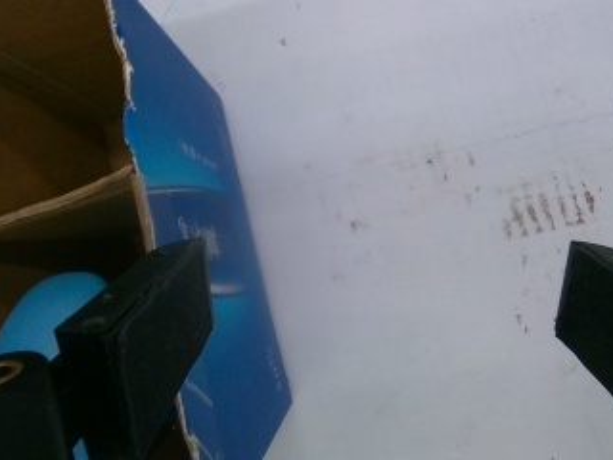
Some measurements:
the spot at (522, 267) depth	30.3 centimetres
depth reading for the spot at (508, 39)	31.0 centimetres
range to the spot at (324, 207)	32.4 centimetres
